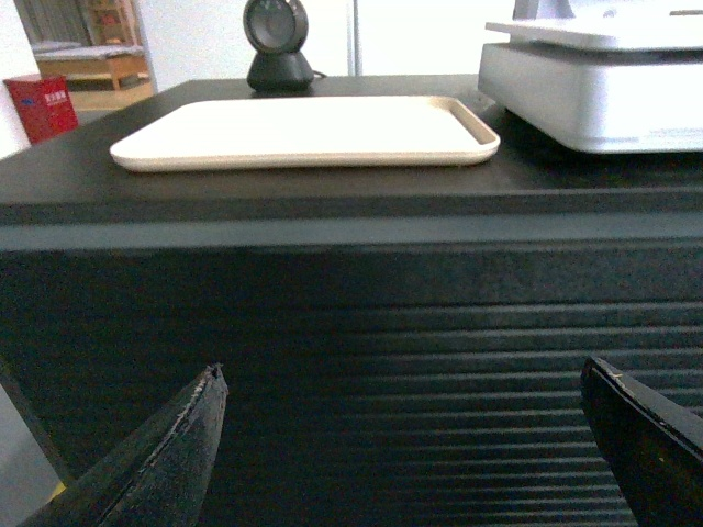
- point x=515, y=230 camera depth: 29.4 centimeters.
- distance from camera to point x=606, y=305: 31.6 centimeters.
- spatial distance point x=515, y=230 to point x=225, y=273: 20.0 centimeters.
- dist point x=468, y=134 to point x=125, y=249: 30.4 centimeters.
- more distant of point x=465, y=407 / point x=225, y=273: Point x=465, y=407.
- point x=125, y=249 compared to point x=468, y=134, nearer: Point x=125, y=249.
